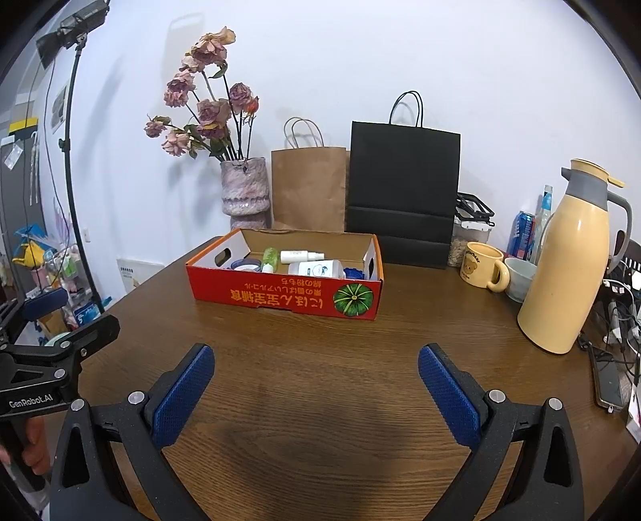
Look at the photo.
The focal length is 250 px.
> Which is further into the scene, the surface at (193,322) or the surface at (162,213)?
Probably the surface at (162,213).
> Which is further into the scene, the surface at (497,217) or the surface at (315,310)?
Probably the surface at (497,217).
> Which is further into the scene, the surface at (155,197) or the surface at (524,280)?
Probably the surface at (155,197).
> Looking at this photo, what's the depth of the surface at (115,275) in inches?
I'd say 40.5 inches.
> Work out how far the surface at (193,322) is from the surface at (155,197). I need it in inches.
Roughly 27.4 inches.
